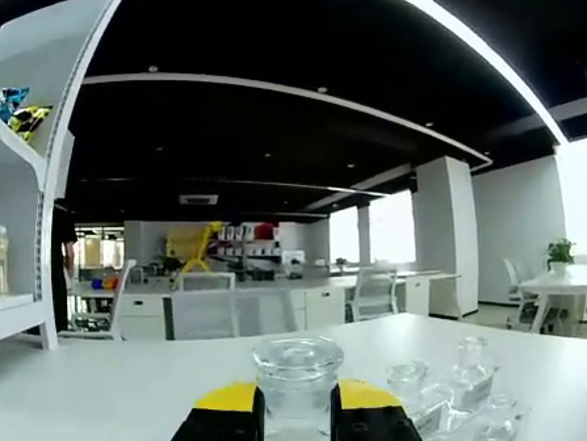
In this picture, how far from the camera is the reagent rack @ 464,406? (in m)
It's about 0.203 m away.
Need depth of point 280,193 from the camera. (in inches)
Its depth is about 208.5 in.
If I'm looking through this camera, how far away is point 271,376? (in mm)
The depth is 91 mm.
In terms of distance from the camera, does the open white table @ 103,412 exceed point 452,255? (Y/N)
N
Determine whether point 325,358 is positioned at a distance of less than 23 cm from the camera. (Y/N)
Y
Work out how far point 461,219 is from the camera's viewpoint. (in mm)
The depth is 3703 mm.
